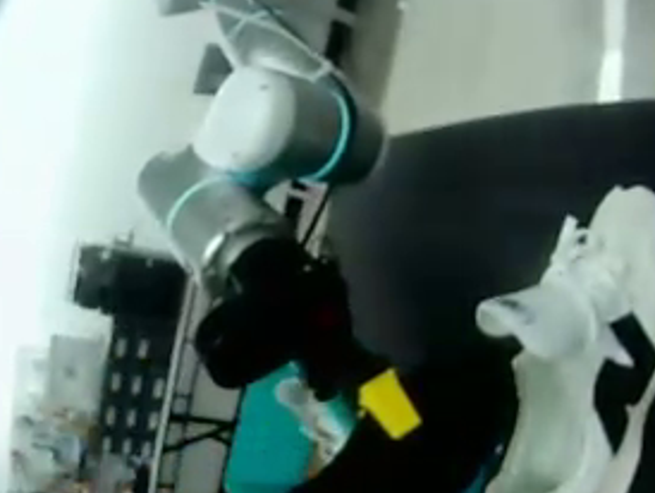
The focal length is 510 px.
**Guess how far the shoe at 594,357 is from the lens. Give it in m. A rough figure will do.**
0.32 m.

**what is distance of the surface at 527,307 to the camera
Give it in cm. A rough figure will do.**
32 cm.

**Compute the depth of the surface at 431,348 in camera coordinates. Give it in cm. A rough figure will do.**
64 cm.

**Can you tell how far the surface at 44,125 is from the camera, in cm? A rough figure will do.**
273 cm.

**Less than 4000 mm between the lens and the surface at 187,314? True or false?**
True.

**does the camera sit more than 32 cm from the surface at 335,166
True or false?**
True.

